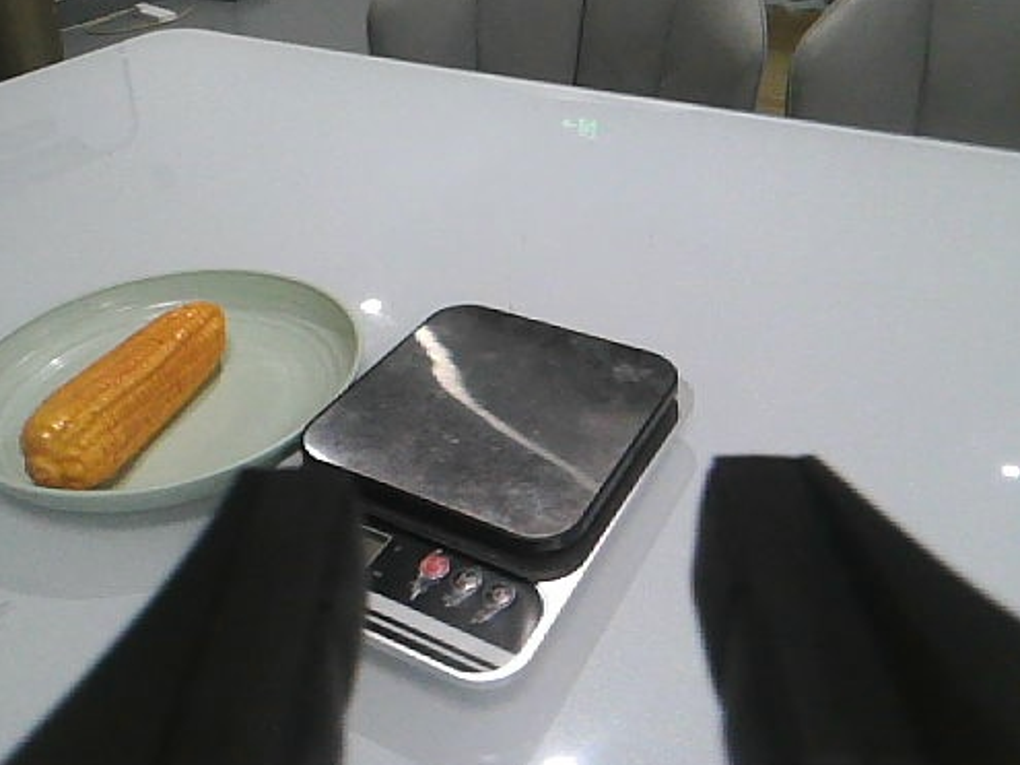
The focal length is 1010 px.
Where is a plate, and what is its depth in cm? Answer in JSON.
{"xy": [293, 341], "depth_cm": 56.6}
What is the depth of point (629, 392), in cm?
46.4
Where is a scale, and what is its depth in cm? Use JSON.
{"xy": [499, 438], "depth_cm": 43.9}
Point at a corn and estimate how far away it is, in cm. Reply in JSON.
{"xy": [95, 423], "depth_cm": 45.5}
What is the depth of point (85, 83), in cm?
101.3
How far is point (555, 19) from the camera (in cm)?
126.8
